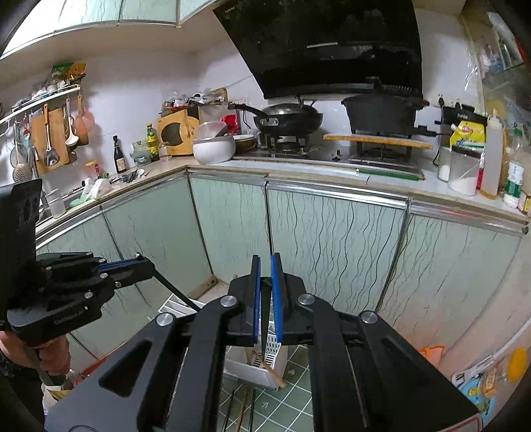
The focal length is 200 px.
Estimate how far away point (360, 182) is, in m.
0.484
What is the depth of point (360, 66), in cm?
66.4
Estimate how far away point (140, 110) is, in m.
1.074
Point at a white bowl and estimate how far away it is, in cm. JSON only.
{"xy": [211, 150], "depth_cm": 77.7}
